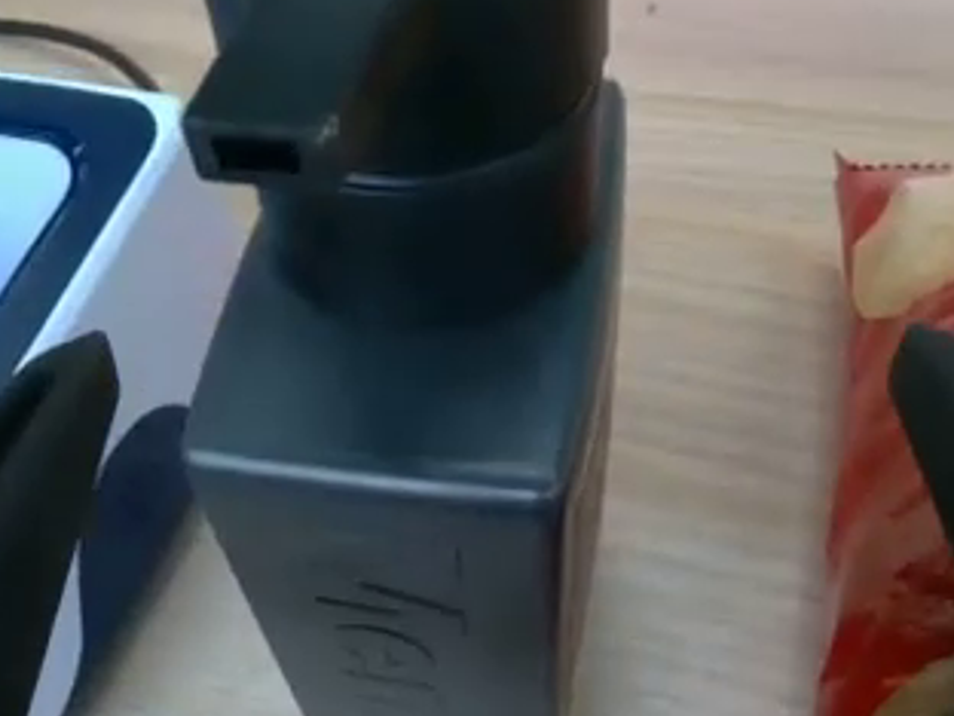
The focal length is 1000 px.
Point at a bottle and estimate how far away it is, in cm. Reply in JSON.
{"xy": [411, 102], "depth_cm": 6.9}
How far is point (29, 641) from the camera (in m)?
0.091
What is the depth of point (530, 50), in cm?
7.0
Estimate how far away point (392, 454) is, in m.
0.081
